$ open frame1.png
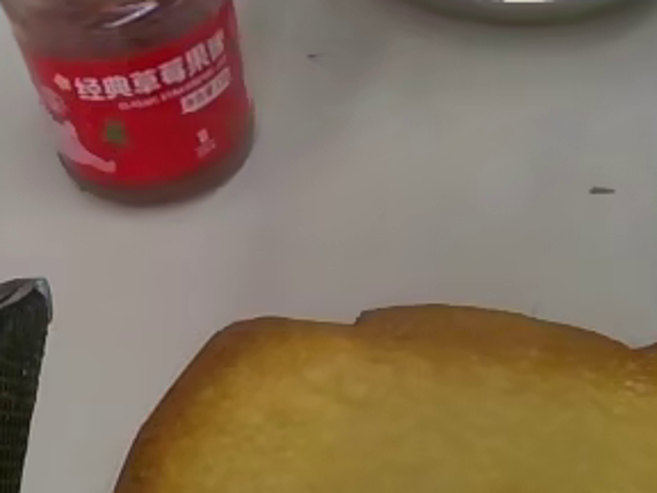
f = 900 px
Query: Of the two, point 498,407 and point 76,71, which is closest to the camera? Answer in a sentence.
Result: Point 498,407 is nearer.
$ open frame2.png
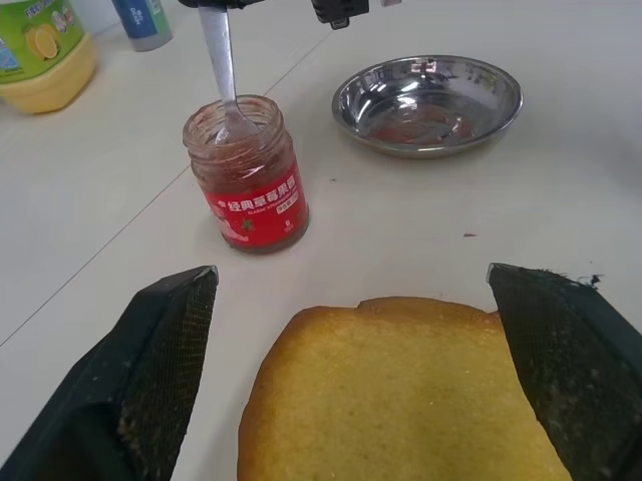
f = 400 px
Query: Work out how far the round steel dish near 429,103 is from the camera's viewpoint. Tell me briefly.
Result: 33.0 cm or so.
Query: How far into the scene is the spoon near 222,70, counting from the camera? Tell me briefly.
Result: 20.0 cm, roughly.
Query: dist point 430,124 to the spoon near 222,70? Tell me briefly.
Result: Just about 17.8 cm.
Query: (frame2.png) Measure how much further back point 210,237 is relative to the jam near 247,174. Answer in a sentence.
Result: The gap is 6.6 cm.
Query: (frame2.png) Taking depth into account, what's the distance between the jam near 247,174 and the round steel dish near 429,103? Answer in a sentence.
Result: The distance is about 19.7 cm.
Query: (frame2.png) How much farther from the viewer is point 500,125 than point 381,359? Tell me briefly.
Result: Roughly 10.1 cm.
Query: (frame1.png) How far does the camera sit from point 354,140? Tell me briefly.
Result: 27.2 cm, roughly.
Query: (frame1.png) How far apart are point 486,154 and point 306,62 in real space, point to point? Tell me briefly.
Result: About 7.2 cm, straight-line.
